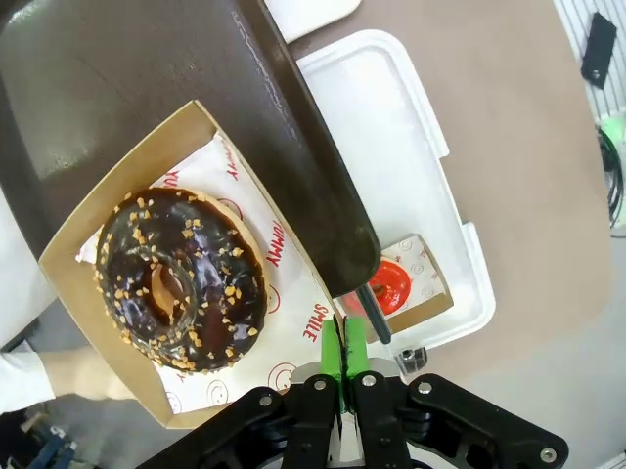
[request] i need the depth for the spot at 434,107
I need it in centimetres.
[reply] 40.9 centimetres.
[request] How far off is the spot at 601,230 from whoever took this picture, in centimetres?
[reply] 44.1 centimetres.
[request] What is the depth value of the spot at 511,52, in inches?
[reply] 14.4 inches.
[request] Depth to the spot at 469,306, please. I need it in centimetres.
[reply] 51.1 centimetres.
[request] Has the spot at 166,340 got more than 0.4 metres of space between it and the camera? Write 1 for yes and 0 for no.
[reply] 0
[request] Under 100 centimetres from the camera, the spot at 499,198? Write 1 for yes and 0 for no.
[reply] 1
